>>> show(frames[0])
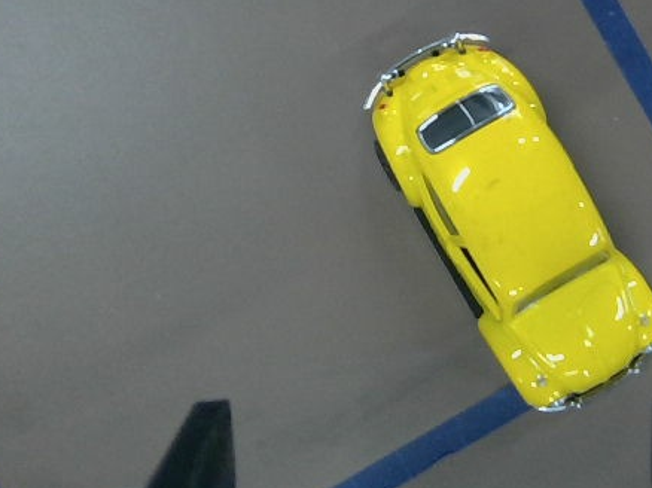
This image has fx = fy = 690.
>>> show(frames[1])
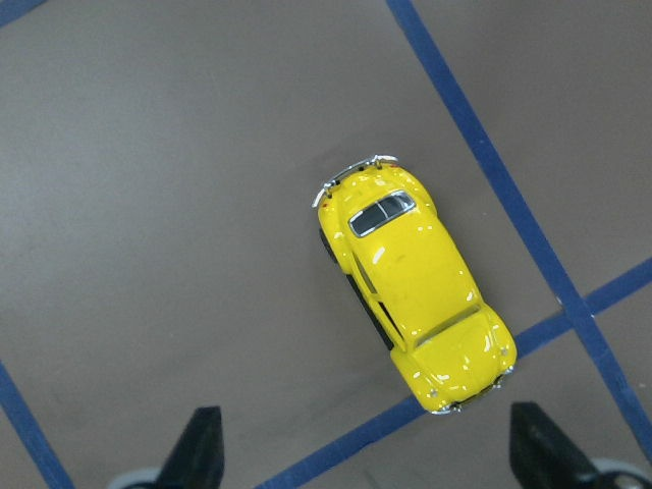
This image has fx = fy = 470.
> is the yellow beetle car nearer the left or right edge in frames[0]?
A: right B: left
A: right
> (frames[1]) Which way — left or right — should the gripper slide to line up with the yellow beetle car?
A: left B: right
B: right
